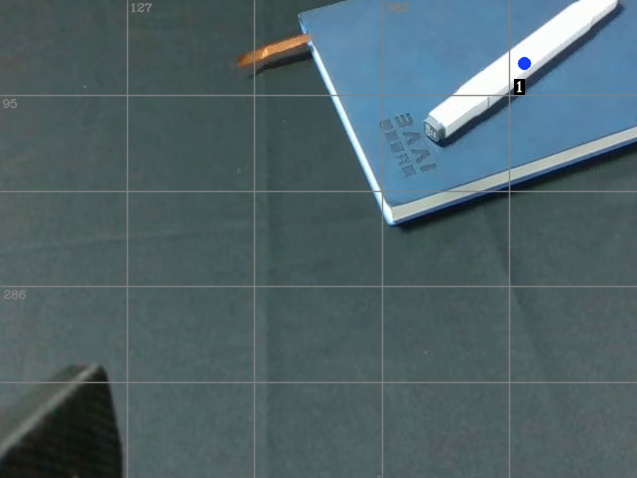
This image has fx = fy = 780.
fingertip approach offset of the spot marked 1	12.6 in
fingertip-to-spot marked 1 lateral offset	right by 2.4 in
